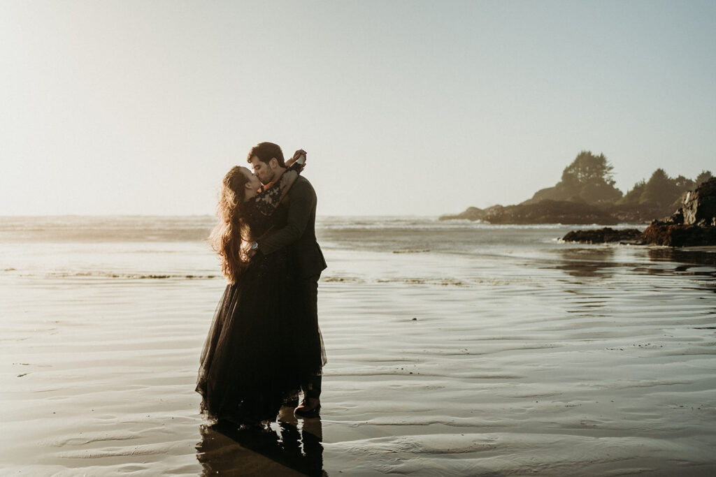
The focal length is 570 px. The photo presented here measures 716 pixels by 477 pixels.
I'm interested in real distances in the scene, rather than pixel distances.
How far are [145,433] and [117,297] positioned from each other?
23.3 ft

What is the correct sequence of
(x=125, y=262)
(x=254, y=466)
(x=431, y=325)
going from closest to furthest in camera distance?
1. (x=254, y=466)
2. (x=431, y=325)
3. (x=125, y=262)

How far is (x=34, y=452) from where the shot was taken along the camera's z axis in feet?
11.8

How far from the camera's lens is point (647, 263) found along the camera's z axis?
1750 cm

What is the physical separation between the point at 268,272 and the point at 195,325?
3.81 meters

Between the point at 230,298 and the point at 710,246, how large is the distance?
25454 mm

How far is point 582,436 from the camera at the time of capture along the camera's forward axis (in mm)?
3789

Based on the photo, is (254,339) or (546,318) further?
(546,318)

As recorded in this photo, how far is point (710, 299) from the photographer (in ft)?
32.0

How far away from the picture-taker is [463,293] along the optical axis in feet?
36.0

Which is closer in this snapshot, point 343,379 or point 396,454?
point 396,454

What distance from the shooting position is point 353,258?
67.3 feet

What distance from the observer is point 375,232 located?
48.5m

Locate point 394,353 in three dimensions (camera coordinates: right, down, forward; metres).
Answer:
(0.40, 1.26, 6.21)

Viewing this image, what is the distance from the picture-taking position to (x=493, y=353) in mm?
6156

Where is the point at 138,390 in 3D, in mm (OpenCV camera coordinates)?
(-1896, 1312, 4895)

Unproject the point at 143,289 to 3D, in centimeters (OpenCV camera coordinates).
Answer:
(-432, 103, 1141)

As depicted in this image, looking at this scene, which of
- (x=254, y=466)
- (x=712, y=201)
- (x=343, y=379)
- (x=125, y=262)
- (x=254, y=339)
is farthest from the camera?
(x=712, y=201)

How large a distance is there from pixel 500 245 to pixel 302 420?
26.1m

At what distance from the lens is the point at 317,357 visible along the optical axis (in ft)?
14.8

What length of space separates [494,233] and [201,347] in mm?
39201

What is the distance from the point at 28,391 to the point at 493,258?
17.4 m

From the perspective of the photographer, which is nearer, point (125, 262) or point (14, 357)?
point (14, 357)
